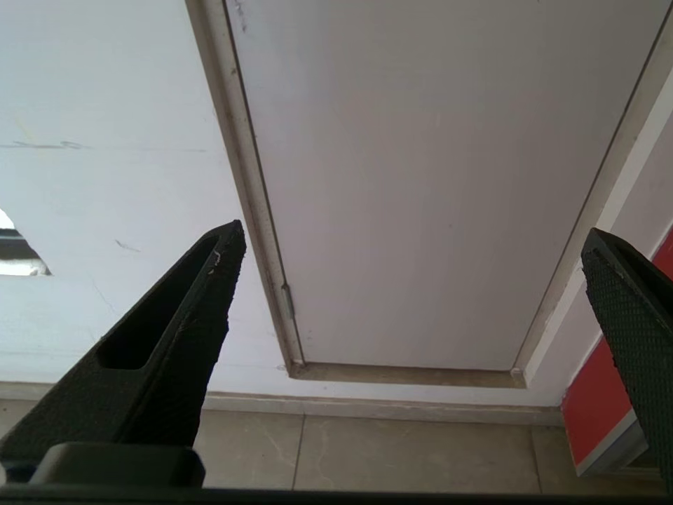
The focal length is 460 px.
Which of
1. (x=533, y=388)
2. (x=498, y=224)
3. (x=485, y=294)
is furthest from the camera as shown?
(x=533, y=388)

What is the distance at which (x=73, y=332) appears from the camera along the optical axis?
1.054m

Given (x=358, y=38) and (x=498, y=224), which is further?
(x=498, y=224)

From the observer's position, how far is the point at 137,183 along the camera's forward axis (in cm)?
71.5

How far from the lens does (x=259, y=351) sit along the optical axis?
3.386ft

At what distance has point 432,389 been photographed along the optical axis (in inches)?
42.71

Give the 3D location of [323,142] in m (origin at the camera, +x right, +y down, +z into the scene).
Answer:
(-0.017, -0.159, 0.658)

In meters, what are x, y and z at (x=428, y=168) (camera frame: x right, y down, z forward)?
(0.138, -0.126, 0.670)

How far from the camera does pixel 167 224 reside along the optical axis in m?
0.771

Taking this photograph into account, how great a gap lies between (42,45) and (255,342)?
642mm

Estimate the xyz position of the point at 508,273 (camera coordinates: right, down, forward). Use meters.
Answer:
(0.317, 0.036, 0.814)

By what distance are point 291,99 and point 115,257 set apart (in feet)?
1.503

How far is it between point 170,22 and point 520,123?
452 mm

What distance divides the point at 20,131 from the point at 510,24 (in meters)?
0.666

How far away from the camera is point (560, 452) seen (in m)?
1.095

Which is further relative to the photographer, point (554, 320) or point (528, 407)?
point (528, 407)

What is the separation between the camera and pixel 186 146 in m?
0.656

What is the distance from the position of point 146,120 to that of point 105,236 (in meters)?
0.271

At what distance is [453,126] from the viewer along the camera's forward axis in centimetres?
61.6

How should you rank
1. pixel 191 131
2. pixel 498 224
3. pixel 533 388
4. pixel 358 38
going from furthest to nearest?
pixel 533 388
pixel 498 224
pixel 191 131
pixel 358 38

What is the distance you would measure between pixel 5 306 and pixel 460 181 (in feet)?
3.163

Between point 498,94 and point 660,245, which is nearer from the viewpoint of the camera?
point 498,94

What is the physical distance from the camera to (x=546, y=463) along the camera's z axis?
108.1 cm
